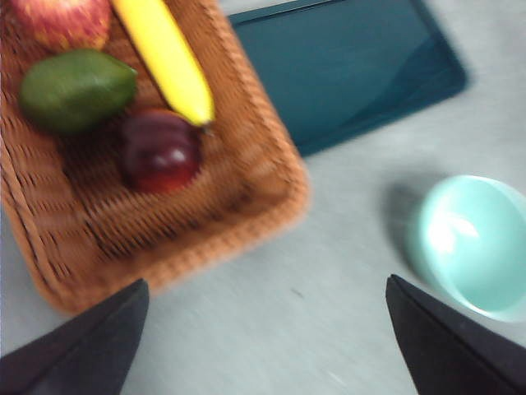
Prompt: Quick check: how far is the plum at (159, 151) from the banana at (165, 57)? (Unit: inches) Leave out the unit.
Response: 3.6

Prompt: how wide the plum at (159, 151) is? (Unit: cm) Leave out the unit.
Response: 5.6

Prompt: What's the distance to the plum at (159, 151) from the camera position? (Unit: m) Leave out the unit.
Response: 0.261

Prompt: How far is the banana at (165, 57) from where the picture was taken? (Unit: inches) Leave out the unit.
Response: 12.0

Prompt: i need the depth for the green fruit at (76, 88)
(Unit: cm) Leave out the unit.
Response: 27.2

